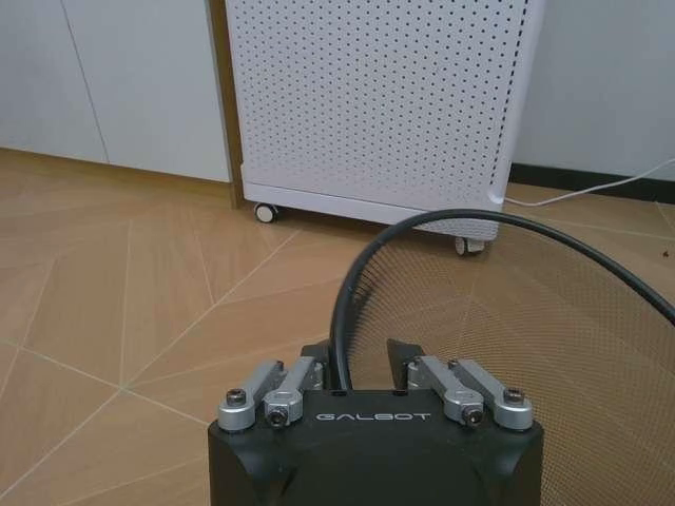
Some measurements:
farther target (pixel (342, 81), pixel (604, 134)): pixel (604, 134)
estimated 3D distance, pixel (217, 152) to pixel (589, 62): 0.93 m
shallower of pixel (158, 39) and pixel (589, 62): pixel (158, 39)
depth of pixel (278, 206): 0.98 m
3D dist pixel (278, 206) to pixel (158, 39): 0.43 m
depth at pixel (217, 152): 0.96 m
